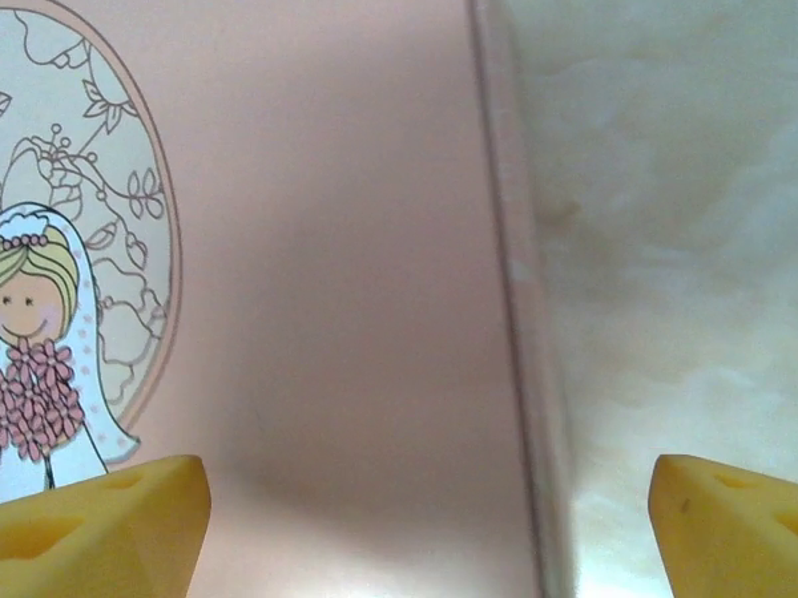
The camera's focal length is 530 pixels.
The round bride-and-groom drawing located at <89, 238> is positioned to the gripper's left.
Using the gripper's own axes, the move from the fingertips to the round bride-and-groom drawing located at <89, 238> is 7.2 cm left, 3.3 cm up and 3.6 cm forward.
